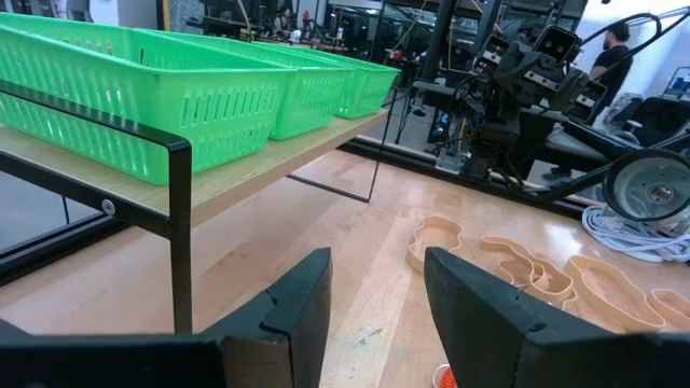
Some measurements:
> camera to point (53, 165) distance pls
Give it in m. Format: JSON
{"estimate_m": 0.164}
> distance camera point (418, 107)
Give it in m. Format: JSON
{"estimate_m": 1.207}
> From the camera's point of view, which is nearer: point (45, 81) or point (560, 38)? Format: JSON
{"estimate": "point (45, 81)"}
